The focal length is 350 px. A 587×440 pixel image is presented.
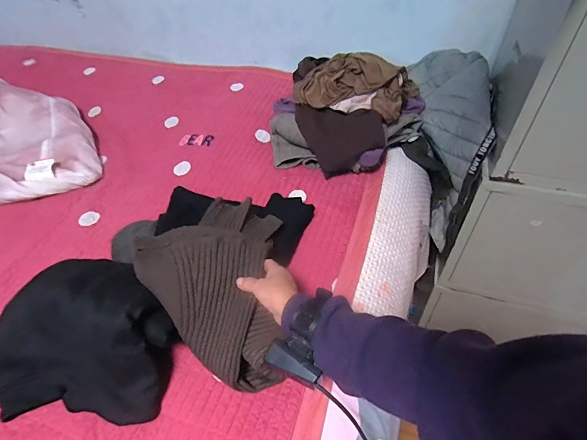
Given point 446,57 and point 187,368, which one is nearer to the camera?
point 187,368

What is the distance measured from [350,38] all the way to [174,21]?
58.3cm

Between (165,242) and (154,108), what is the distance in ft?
2.139

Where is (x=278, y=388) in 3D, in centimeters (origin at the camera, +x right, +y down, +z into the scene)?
(-2.2, 24.3, 50.6)

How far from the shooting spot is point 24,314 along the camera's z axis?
50.1 cm

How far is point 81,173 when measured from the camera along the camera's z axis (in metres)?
0.838

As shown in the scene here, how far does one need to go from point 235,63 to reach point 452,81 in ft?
2.315

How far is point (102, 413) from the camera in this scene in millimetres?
482

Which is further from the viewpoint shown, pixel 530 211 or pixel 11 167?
pixel 11 167

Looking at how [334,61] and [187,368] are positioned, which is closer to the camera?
[187,368]

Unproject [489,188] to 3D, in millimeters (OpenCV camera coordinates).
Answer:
(411, -66, 735)

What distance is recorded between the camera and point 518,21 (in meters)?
0.713

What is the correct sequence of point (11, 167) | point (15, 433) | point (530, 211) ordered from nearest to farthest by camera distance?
1. point (15, 433)
2. point (530, 211)
3. point (11, 167)

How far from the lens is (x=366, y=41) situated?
1022mm

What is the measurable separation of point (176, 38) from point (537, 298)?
1.342m

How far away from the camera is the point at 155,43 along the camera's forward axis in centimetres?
122.5

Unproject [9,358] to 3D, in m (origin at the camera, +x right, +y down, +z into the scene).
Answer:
(-0.403, 0.196, 0.497)

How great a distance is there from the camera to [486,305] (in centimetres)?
97.6

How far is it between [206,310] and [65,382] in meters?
0.219

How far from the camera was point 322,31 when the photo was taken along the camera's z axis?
1.055m

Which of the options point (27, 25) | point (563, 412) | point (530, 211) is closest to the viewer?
point (563, 412)

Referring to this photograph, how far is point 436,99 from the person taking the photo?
0.860 m

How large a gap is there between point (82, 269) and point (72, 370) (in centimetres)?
15.2
